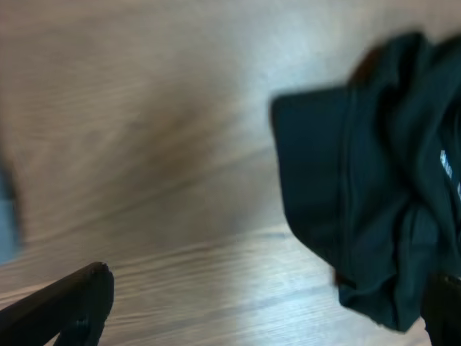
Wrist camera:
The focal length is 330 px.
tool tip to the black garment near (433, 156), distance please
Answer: roughly 8.3in
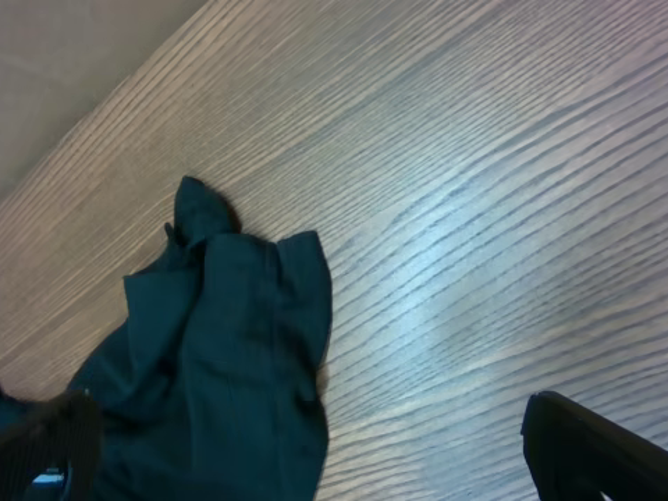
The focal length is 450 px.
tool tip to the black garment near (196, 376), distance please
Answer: roughly 11.7in
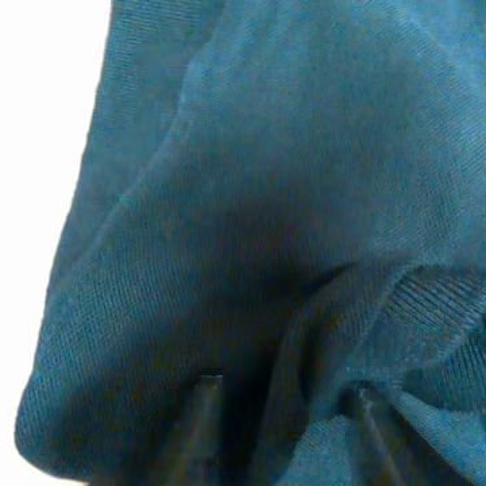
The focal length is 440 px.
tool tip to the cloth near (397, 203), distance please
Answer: roughly 2.1in
